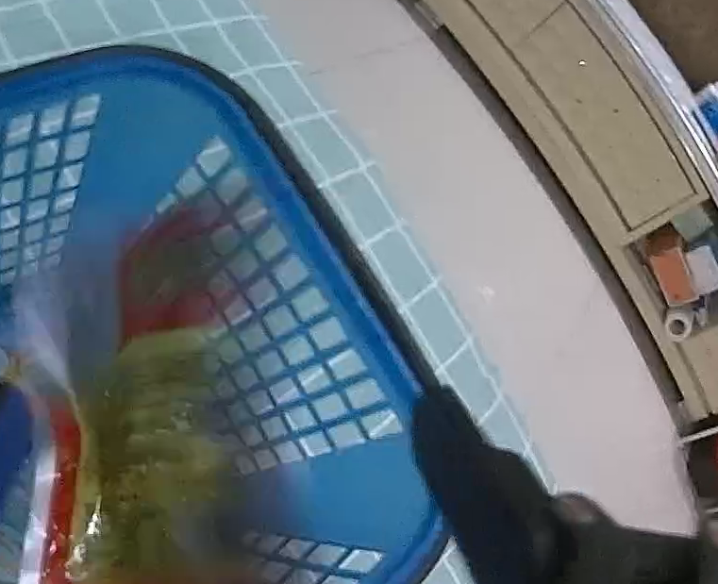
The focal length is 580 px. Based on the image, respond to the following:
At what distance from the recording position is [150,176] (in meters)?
0.190

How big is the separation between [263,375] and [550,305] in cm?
114.0

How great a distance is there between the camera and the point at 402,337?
17.3cm

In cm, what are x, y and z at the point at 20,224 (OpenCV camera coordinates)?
(-12.1, -2.3, 18.2)

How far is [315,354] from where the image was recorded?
0.593 ft

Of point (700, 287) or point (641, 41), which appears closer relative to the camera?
point (641, 41)

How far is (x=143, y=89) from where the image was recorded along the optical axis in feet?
0.528

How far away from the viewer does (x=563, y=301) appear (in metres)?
1.276

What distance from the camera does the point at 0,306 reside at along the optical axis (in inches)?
8.41

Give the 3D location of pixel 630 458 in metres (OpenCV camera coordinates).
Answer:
(0.678, 0.407, 1.262)

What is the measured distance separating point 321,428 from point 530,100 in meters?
1.336

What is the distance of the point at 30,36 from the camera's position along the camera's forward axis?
0.266 meters

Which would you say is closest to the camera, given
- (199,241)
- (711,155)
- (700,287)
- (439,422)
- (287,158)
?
(439,422)

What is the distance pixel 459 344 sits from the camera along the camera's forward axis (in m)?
0.380

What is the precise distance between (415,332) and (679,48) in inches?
58.32

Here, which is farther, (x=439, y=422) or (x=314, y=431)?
(x=314, y=431)

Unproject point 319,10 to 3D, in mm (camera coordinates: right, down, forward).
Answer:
(-66, -612, 1164)

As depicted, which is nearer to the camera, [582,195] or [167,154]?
[167,154]

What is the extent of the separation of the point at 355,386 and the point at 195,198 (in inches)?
3.25

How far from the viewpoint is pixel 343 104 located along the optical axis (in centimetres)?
108.6

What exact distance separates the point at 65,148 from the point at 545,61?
132.8 cm

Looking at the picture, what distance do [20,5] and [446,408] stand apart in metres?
0.329

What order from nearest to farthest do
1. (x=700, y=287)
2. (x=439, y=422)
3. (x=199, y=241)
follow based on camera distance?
(x=439, y=422)
(x=199, y=241)
(x=700, y=287)
